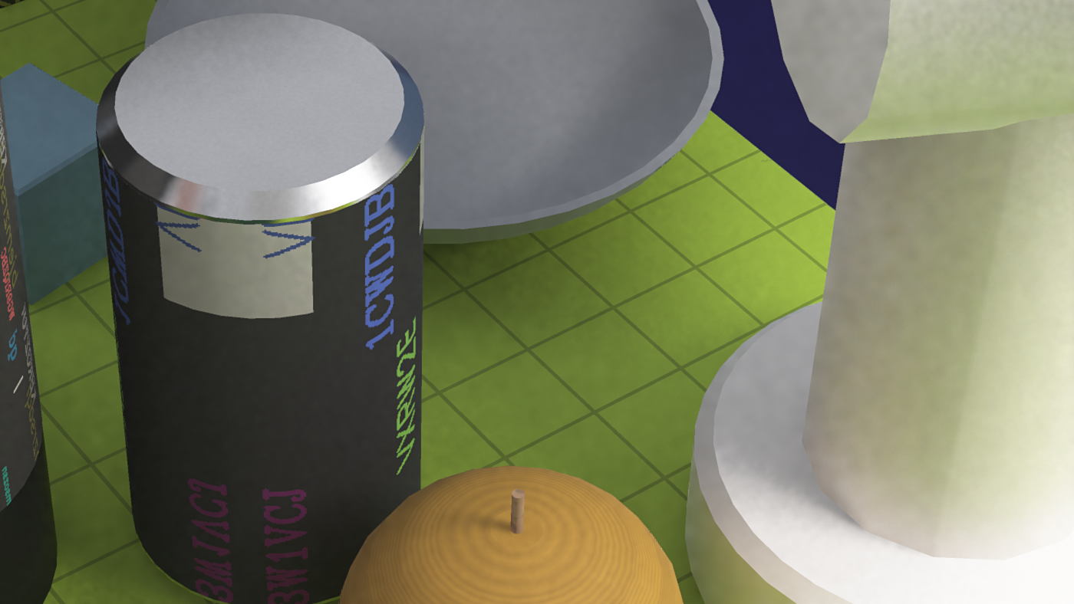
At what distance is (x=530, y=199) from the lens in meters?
0.702

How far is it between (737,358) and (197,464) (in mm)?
130

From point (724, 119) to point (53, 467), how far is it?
4.549 ft

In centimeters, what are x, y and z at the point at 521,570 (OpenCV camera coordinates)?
(-0.3, 5.2, 52.3)

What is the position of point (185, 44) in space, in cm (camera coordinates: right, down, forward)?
(-7.2, -5.3, 55.2)

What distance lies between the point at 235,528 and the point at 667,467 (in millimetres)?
114

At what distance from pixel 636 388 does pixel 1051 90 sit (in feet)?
0.664

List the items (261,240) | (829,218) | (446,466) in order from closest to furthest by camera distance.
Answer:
1. (261,240)
2. (446,466)
3. (829,218)

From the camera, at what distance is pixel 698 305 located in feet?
2.232

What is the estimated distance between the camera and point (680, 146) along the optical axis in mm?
678

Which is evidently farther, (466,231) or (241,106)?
(466,231)

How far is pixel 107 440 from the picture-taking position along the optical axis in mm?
637

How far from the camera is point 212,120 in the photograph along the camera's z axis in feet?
1.751

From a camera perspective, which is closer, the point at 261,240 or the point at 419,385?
the point at 261,240

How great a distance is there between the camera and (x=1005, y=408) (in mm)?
541

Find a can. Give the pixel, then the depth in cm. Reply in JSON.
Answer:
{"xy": [265, 299], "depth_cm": 53.2}

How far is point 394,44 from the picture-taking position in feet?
2.461

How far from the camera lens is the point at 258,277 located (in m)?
0.528
